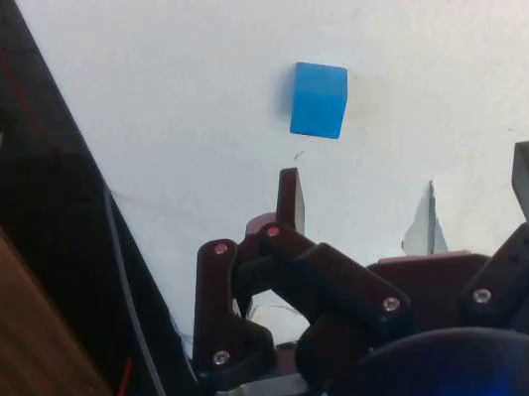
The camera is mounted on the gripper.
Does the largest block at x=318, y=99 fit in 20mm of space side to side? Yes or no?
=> no
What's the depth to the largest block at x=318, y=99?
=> 55.5cm
